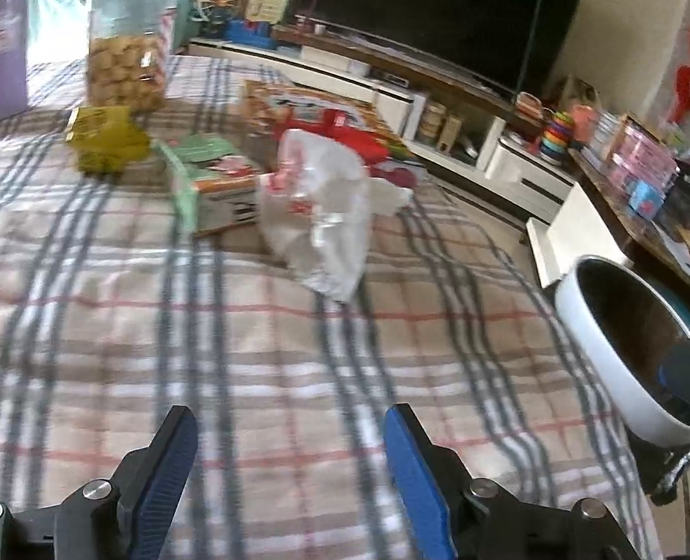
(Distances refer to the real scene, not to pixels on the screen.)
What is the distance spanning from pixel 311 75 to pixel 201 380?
1.737 m

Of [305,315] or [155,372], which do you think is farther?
[305,315]

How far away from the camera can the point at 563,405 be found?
0.205 meters

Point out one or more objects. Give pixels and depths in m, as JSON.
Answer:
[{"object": "plaid-covered table", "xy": [94, 360], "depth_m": 0.143}, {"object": "small green-and-white carton", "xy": [215, 181], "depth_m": 0.212}, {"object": "cookie jar", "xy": [127, 47], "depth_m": 0.293}, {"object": "crumpled white plastic bag", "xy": [322, 213], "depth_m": 0.188}, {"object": "yellow-green wrapper", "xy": [102, 136], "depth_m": 0.228}, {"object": "white trash bin", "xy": [603, 360], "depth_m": 0.228}]

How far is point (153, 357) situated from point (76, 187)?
16.7 centimetres

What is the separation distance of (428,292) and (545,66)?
1.725 meters

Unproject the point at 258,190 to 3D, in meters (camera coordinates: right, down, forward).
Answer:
(-0.046, -0.049, 0.206)

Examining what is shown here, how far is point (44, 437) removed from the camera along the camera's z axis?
11.2 cm

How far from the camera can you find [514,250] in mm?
1468

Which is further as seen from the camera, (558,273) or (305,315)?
(558,273)

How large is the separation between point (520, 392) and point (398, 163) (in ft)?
0.716

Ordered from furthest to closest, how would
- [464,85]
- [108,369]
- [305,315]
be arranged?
[464,85], [305,315], [108,369]

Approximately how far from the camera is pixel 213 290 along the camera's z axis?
7.53 inches

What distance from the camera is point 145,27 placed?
293 mm

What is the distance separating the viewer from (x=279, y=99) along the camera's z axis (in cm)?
37.5

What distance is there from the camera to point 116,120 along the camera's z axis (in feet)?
0.760

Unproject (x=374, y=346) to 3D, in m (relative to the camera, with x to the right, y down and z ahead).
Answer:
(0.016, 0.034, 0.200)

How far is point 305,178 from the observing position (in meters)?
0.176
